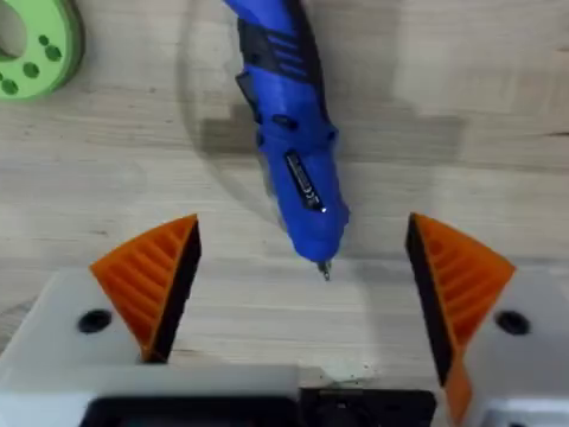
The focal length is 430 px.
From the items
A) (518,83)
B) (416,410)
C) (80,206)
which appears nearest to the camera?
(518,83)

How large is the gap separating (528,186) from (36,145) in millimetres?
382

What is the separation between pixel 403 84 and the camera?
309 millimetres

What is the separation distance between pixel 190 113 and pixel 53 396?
8.97 inches

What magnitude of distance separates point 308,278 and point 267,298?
0.138 ft

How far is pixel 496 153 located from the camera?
335 millimetres

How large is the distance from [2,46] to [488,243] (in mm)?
397

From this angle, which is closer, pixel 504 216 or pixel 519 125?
pixel 519 125

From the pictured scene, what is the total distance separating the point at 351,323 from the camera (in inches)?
15.94

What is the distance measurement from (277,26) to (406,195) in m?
0.17

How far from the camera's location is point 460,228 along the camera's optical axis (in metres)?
0.36

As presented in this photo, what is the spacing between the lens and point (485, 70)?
306 mm

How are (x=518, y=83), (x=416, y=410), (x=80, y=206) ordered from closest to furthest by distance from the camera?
(x=518, y=83)
(x=80, y=206)
(x=416, y=410)

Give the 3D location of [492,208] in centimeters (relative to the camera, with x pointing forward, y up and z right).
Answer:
(35.6, 0.4, 17.2)

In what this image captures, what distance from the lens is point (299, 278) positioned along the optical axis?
380mm

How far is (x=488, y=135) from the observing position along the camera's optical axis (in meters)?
0.33

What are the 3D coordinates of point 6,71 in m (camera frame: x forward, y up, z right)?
(0.278, 0.091, -0.177)

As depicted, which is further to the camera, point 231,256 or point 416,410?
point 416,410

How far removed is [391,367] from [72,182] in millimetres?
336

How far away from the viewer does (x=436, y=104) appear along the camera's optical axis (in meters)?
0.32

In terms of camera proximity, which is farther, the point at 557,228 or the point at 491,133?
the point at 557,228

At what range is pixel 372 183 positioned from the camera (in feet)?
1.12

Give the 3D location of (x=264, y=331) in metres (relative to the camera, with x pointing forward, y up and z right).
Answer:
(0.406, -0.110, -0.018)
